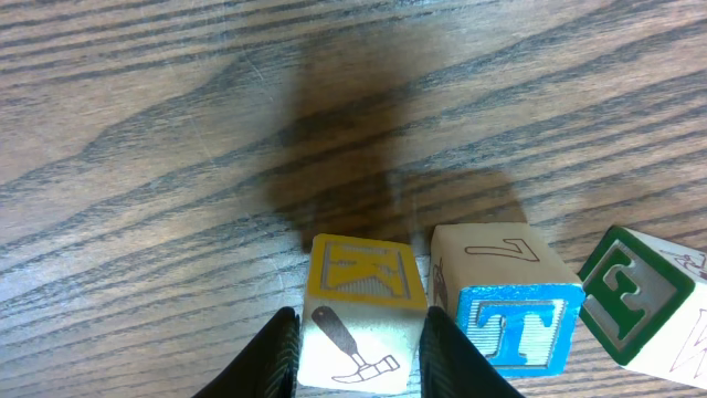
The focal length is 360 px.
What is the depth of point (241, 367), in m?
0.064
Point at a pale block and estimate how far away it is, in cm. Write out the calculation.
Pixel: (644, 311)
Endpoints: (643, 233), (643, 372)
Size in the image = 372 - 233 = 139 px
True size ~ 3.6 cm
Distance from the camera = focal length * true size / size in the image = 360 * 3.6 / 139 = 9.3 cm
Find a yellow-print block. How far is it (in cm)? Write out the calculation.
Pixel: (365, 269)
Endpoints: (312, 264), (419, 277)
Size in the image = sqrt((419 - 312)**2 + (277 - 264)**2) = 108 px
True size ~ 2.9 cm
Distance from the camera = focal length * true size / size in the image = 360 * 2.9 / 108 = 9.7 cm
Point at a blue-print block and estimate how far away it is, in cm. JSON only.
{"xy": [516, 320], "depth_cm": 8.5}
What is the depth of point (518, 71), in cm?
9.0
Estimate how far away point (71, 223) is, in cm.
10.8
